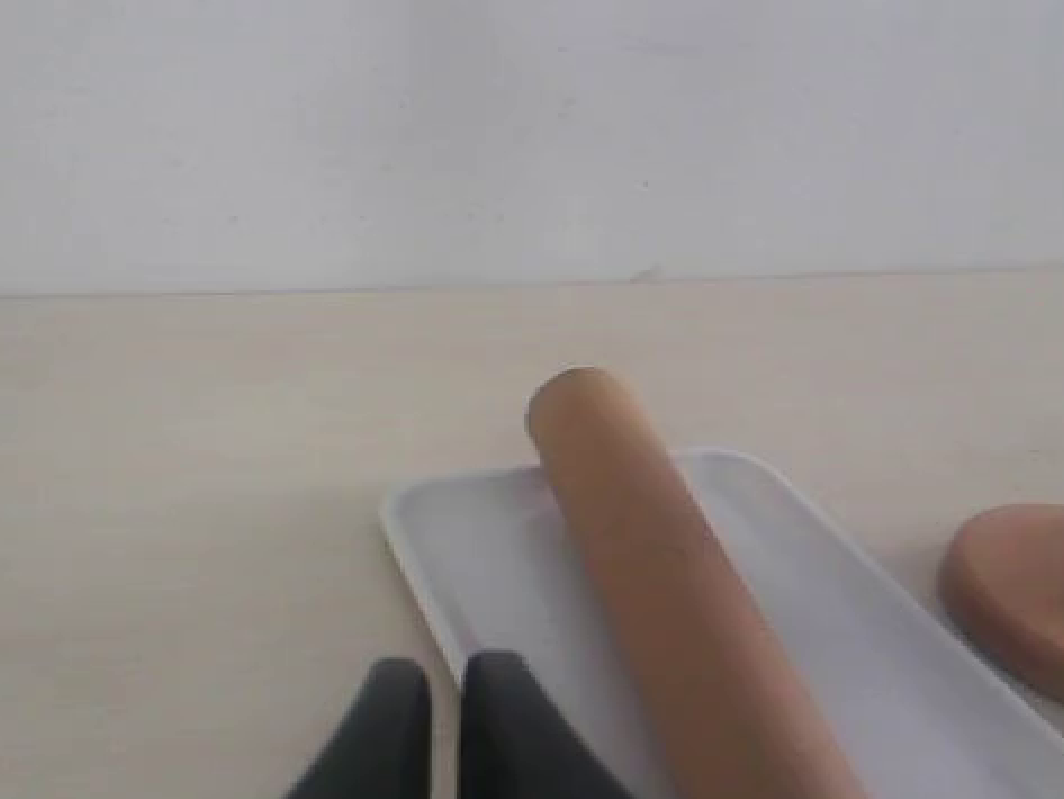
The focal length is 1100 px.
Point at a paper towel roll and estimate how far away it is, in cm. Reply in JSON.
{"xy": [768, 786], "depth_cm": 31.2}
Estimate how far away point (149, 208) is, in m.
0.635
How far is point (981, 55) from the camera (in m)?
0.724
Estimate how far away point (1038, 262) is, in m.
0.836
